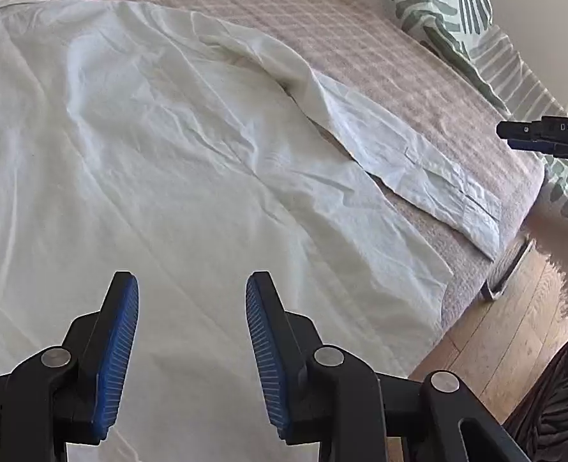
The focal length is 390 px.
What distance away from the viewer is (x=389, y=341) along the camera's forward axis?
0.260 meters

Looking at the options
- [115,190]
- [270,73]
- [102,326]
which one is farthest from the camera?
[270,73]

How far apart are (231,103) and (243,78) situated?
0.048 m

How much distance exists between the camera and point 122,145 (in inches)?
10.78

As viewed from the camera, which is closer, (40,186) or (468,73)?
(40,186)

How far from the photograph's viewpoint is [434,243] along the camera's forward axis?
0.329 meters

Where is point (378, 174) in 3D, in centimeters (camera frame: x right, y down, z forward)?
(8.9, -4.9, 35.4)

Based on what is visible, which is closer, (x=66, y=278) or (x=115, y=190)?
(x=66, y=278)

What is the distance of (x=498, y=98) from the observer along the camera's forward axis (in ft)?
1.992

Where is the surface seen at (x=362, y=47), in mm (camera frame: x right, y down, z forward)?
(128, -264, 531)

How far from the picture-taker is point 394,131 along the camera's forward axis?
40.7 centimetres

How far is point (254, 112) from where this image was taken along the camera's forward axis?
0.347 metres

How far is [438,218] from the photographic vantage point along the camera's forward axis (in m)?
0.350

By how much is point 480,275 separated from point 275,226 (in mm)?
203

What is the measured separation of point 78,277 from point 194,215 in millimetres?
90

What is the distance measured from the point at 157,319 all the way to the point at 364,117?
0.305m

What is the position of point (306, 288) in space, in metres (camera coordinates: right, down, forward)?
(0.016, 0.038, 0.259)

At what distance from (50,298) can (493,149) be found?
0.533 m

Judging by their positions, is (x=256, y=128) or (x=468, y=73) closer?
(x=256, y=128)

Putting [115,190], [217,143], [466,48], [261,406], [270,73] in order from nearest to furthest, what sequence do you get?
[261,406], [115,190], [217,143], [270,73], [466,48]

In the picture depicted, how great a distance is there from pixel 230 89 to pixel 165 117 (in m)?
0.080

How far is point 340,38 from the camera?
52.7 centimetres

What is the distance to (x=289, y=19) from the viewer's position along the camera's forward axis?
1.694 ft
